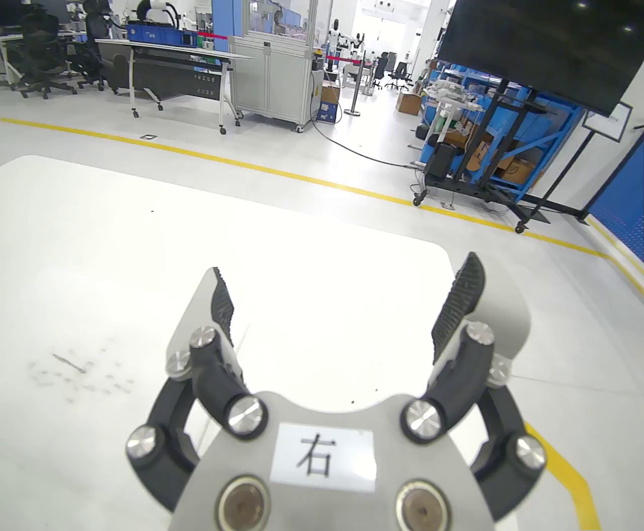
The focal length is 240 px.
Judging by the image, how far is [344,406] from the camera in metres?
0.260

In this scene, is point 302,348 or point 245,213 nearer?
point 302,348

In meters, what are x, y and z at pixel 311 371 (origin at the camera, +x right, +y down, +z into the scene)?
(-0.013, 0.138, 0.283)

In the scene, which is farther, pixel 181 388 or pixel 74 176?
pixel 74 176

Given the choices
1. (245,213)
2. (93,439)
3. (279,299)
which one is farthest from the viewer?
(245,213)

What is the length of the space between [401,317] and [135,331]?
355 mm

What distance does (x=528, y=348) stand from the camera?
1116 millimetres

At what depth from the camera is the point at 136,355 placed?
270 millimetres

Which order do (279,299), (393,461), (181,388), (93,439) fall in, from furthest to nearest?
(279,299)
(93,439)
(181,388)
(393,461)

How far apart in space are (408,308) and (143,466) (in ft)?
1.160

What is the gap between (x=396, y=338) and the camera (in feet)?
1.065

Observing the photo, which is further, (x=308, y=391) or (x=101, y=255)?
(x=101, y=255)

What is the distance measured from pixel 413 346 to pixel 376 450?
300 mm

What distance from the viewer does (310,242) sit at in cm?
44.5

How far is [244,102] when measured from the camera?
296.5 cm

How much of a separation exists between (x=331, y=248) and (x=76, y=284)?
1.294 ft

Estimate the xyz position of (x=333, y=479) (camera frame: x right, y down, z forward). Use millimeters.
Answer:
(2, 46, 47)

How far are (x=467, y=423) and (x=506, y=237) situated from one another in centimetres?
199.7

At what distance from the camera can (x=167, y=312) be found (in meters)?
0.314

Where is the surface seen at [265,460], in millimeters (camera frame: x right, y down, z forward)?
(-12, 45, 50)

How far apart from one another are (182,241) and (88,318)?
17.1cm

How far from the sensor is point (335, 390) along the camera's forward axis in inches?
10.65

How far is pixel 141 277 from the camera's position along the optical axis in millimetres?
350
